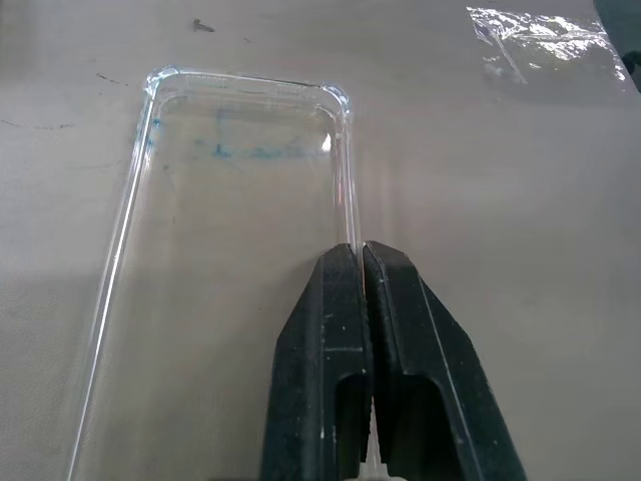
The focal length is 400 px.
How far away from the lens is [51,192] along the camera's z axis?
0.327 ft

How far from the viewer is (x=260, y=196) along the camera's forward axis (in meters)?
0.109

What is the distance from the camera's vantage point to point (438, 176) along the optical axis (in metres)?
0.120

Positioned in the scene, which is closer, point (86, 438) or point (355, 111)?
point (86, 438)

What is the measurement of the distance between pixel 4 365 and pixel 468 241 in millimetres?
115

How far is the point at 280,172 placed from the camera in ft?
0.370

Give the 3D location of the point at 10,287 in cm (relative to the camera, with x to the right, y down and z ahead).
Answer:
(-7.1, 1.0, 8.8)

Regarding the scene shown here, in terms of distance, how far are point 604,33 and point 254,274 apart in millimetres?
186

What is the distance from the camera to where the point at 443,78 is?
14.0 cm

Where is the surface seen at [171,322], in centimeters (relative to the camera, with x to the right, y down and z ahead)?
(-3.5, 1.9, 9.1)

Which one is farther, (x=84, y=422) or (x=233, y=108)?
(x=233, y=108)

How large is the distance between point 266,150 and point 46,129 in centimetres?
6.1

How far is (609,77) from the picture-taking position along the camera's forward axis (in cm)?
15.7

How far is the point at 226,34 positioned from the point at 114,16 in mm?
37

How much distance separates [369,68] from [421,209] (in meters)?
0.056

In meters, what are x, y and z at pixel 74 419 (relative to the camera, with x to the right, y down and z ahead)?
(-0.050, 0.037, 0.079)

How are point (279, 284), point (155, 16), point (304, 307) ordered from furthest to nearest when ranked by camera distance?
point (155, 16) → point (279, 284) → point (304, 307)

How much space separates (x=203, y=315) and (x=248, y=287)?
1.3cm

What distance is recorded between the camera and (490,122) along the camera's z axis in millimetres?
134

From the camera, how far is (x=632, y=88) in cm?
15.6

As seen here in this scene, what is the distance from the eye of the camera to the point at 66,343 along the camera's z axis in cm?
8.5

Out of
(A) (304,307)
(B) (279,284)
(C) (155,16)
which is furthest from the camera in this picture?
(C) (155,16)
